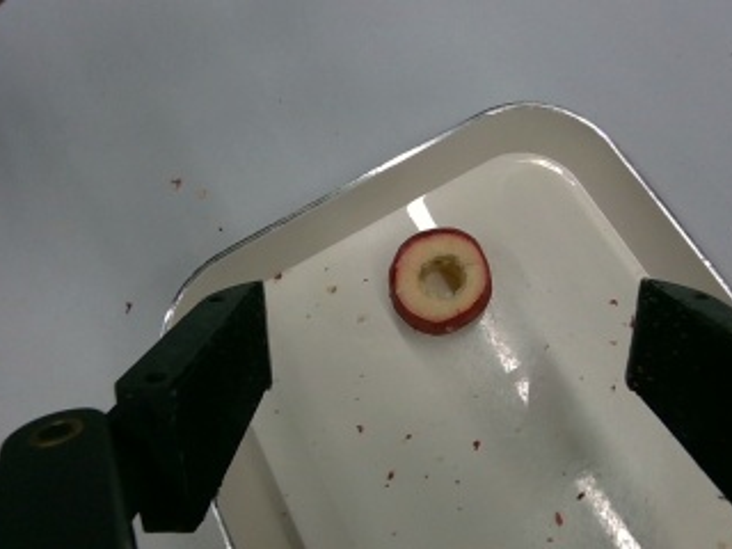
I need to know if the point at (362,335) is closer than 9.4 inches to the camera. Yes
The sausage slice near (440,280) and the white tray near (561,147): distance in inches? Around 2.5 inches.
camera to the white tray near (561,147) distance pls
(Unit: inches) 6.2 inches or so.
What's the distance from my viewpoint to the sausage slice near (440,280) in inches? Depth: 5.6 inches.
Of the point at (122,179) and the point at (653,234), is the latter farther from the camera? No
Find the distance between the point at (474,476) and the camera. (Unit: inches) It's about 5.5 inches away.
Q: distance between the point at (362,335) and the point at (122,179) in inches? It comes to 4.3 inches.
